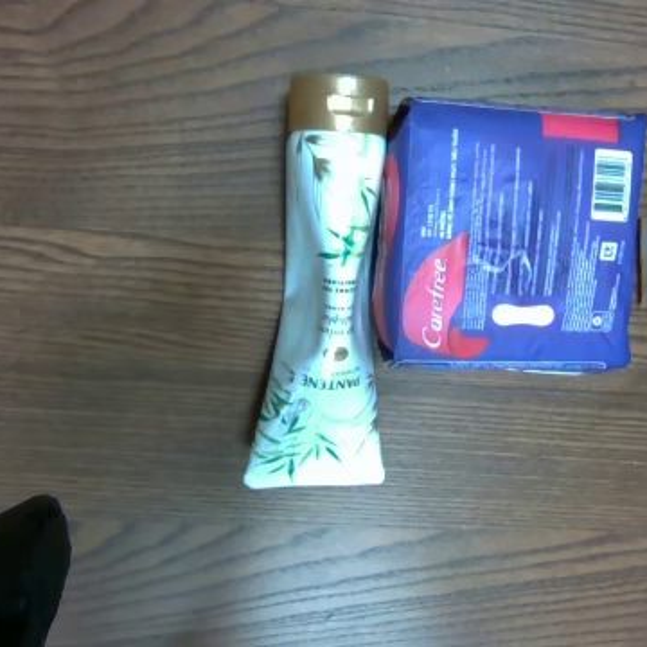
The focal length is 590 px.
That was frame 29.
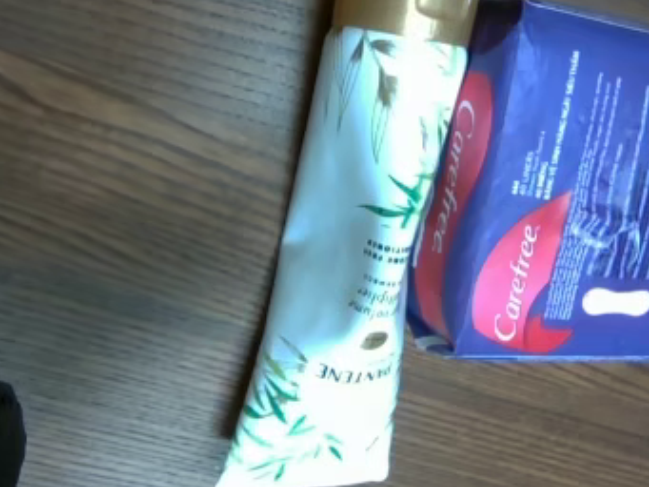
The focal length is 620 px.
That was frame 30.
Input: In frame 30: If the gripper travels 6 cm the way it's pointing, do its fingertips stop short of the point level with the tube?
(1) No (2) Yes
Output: 2
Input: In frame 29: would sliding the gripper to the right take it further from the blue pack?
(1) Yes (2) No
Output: 2
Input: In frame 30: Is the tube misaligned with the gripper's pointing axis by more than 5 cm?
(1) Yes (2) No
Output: 1
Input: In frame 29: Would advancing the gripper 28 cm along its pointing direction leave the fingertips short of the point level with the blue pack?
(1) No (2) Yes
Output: 1
